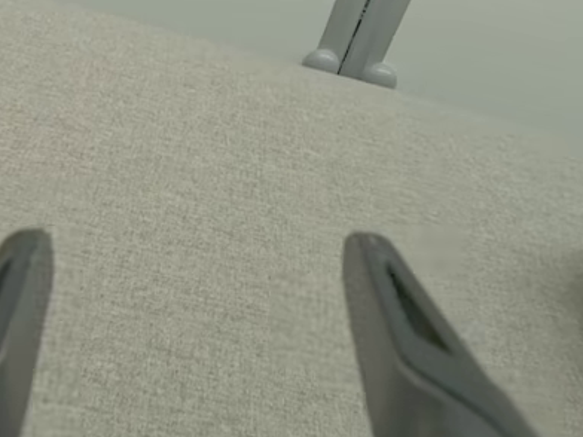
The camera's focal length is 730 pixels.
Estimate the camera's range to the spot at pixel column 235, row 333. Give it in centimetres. About 26.8 cm
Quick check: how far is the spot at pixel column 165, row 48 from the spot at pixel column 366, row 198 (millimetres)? About 163 mm
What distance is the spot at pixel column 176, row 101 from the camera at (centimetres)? About 37.7 cm
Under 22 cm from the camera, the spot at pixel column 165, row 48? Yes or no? No
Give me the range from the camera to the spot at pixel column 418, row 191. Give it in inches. About 14.9 in
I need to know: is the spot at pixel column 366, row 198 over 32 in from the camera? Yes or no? No
